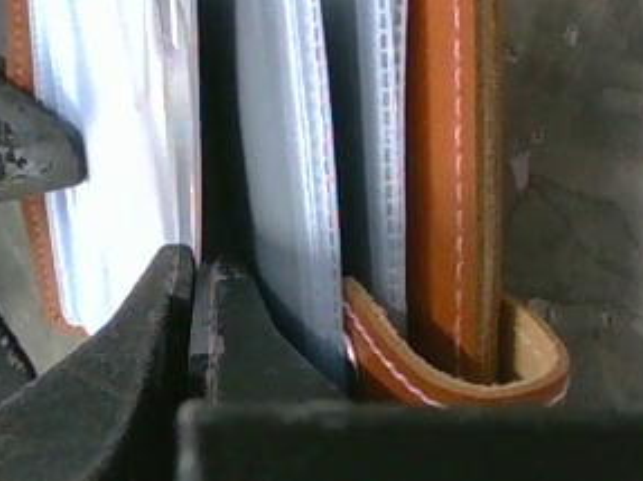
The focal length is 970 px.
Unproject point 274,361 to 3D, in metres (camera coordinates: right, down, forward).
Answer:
(-0.005, 0.012, 0.098)

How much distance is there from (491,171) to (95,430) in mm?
49

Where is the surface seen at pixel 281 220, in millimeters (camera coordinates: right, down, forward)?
(-5, -3, 123)

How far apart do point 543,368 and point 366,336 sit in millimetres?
19

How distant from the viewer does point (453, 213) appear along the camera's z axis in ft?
0.35

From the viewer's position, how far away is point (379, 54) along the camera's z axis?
106mm

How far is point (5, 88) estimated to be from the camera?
201mm

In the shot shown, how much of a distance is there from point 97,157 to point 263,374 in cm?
10.8

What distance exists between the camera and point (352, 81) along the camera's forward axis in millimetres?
111

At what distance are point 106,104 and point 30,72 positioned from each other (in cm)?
3.7

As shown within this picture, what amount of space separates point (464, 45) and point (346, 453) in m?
0.07

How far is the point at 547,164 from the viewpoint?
0.12m

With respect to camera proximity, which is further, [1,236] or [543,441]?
[1,236]

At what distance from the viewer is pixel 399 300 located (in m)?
0.11

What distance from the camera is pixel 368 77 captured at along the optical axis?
0.11 metres

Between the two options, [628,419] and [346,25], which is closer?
[628,419]

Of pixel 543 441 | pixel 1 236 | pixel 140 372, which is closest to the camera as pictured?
pixel 543 441

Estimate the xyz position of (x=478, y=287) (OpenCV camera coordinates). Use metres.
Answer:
(0.016, 0.005, 0.106)

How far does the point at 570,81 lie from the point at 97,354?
0.203ft

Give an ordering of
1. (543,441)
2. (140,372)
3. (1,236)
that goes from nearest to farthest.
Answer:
(543,441), (140,372), (1,236)

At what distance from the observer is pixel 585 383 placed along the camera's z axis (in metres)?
0.12

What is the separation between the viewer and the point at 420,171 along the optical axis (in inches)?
4.28
